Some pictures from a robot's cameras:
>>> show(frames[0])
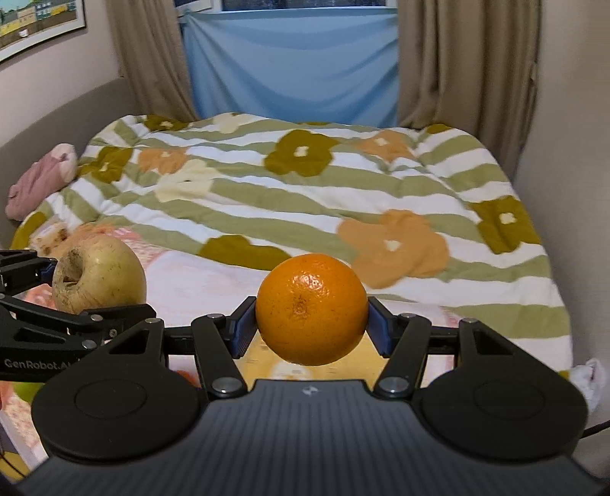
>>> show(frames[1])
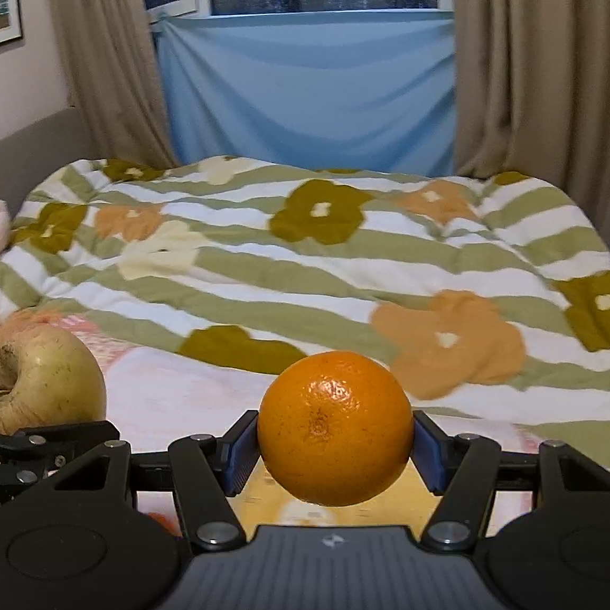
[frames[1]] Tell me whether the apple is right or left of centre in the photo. Left
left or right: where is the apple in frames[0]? Left
